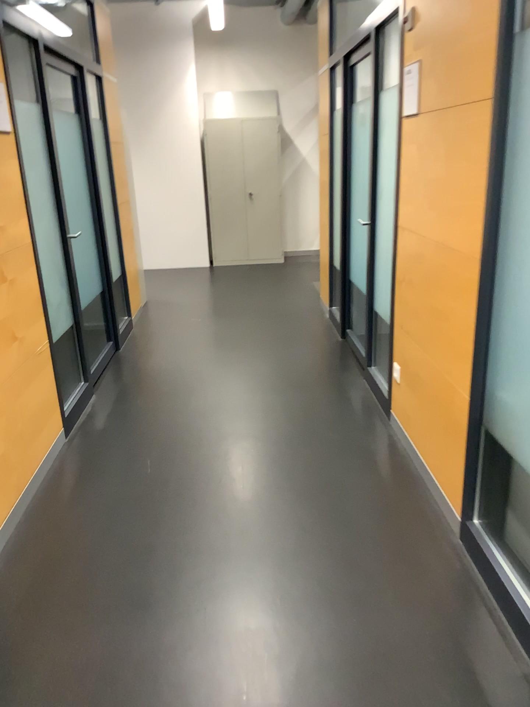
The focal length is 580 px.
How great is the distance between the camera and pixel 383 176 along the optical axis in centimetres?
331

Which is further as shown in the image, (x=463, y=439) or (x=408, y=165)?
(x=408, y=165)

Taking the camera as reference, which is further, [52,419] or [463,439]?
[52,419]

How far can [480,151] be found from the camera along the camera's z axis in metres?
1.92

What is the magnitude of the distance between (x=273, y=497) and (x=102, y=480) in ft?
2.71

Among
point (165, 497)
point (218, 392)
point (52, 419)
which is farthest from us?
point (218, 392)

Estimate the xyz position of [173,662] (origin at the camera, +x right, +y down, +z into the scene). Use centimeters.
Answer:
(-27, 95, 176)

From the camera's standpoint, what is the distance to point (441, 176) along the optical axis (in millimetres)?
2225

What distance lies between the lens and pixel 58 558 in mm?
2240

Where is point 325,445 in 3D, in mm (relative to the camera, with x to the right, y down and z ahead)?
(323, 516, 3051)

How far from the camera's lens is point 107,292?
14.8 feet

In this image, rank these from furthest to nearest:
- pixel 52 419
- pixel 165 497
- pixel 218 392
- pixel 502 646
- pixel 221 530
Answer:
pixel 218 392 → pixel 52 419 → pixel 165 497 → pixel 221 530 → pixel 502 646

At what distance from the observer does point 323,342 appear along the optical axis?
15.2ft

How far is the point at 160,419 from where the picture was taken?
11.2 feet

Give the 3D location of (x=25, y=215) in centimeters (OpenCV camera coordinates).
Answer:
(-111, -61, 272)

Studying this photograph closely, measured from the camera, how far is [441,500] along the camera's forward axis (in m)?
2.44

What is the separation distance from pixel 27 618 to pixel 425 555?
1417mm

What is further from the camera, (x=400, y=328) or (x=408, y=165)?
(x=400, y=328)

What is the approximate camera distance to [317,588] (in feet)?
6.71

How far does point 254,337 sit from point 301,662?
10.6 feet

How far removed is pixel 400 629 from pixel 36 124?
2.77 metres

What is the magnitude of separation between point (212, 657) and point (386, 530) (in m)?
0.88

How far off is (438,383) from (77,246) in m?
2.37
